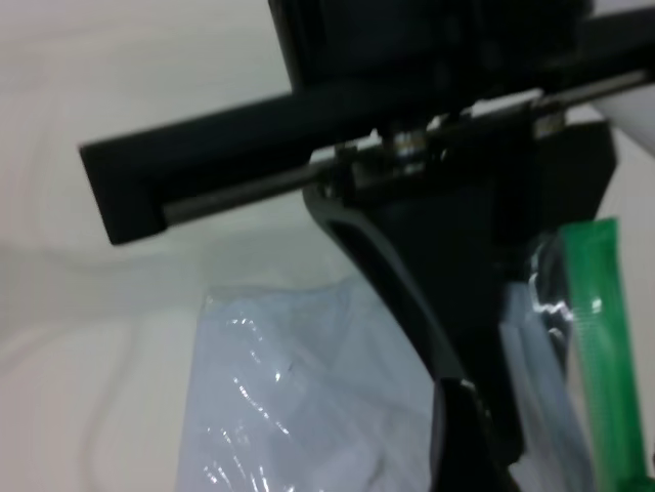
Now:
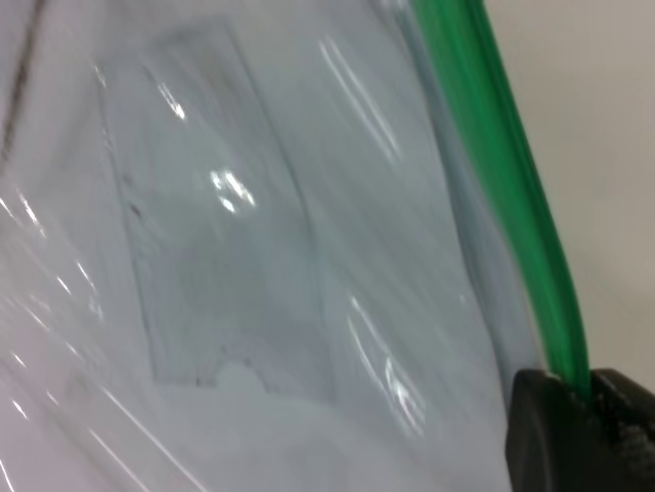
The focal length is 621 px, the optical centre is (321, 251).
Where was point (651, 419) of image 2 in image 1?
on the gripper
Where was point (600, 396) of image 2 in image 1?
on the gripper
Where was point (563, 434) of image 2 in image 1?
on the gripper
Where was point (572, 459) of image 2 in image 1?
on the gripper
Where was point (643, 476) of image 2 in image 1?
on the gripper
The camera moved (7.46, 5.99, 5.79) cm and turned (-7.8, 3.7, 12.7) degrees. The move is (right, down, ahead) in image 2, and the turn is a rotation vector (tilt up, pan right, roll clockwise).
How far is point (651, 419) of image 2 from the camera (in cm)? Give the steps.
In image 1: it moves with the camera, so can't triangulate
Estimated depth ≈ 10.4 cm
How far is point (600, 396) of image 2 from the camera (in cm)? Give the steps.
In image 1: it moves with the camera, so can't triangulate
Estimated depth ≈ 11.5 cm
